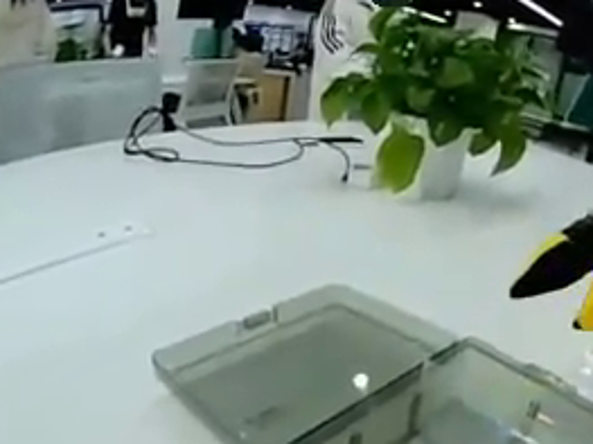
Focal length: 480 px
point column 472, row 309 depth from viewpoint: 0.405m
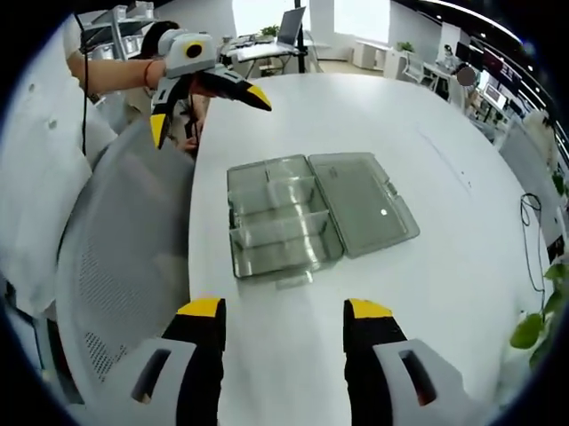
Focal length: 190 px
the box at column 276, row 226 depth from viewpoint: 0.207m
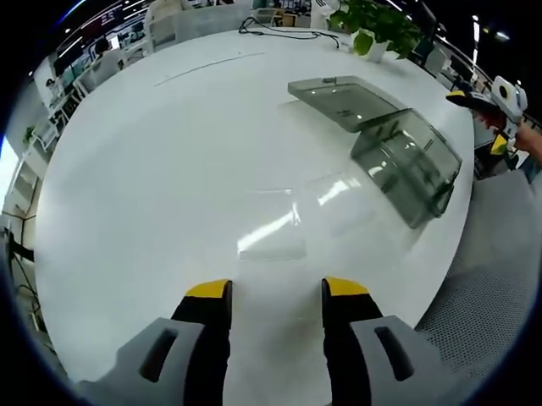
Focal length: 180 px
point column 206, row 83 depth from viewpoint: 0.255m
